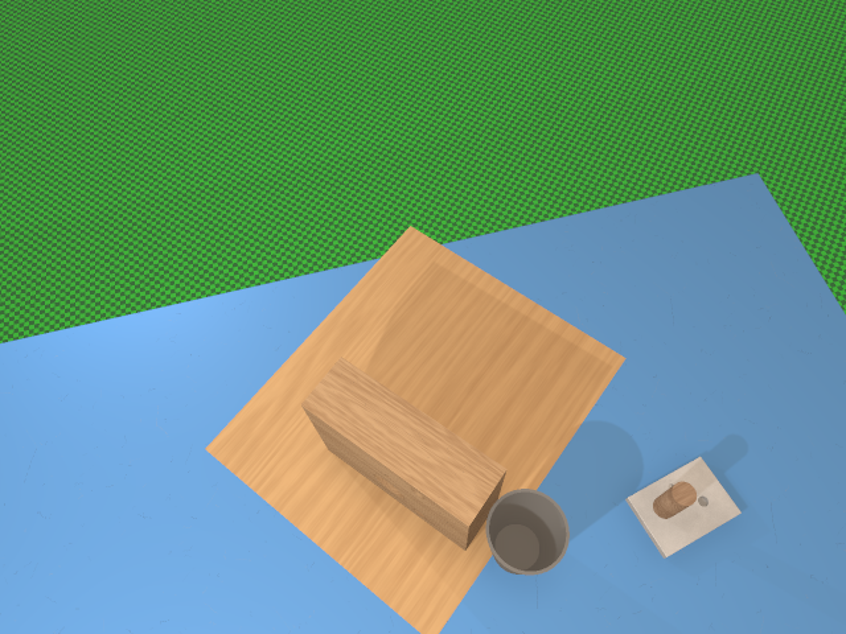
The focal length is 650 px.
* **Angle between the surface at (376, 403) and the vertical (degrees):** 90
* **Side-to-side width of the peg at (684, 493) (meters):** 0.023
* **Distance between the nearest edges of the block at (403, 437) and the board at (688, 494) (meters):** 0.140
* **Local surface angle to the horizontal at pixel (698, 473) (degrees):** 0
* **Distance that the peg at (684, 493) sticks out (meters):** 0.068
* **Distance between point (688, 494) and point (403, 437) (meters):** 0.283
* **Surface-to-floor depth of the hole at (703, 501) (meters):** 0.007
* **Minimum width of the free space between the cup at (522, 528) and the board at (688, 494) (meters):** 0.102
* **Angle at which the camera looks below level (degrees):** 63
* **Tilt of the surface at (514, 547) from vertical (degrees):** 90
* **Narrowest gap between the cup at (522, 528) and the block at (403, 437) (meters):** 0.004
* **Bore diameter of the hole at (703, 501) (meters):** 0.011
